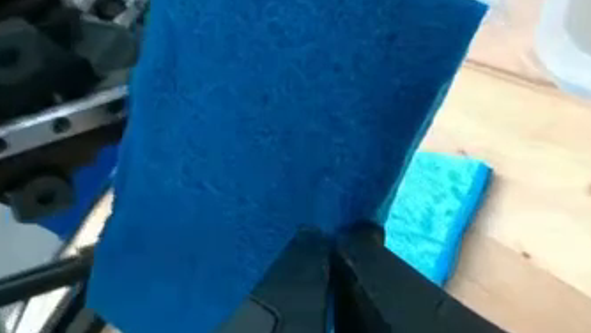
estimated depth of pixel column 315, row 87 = 11 cm
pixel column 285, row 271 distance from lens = 8 cm
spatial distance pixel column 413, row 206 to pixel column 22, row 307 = 50 cm
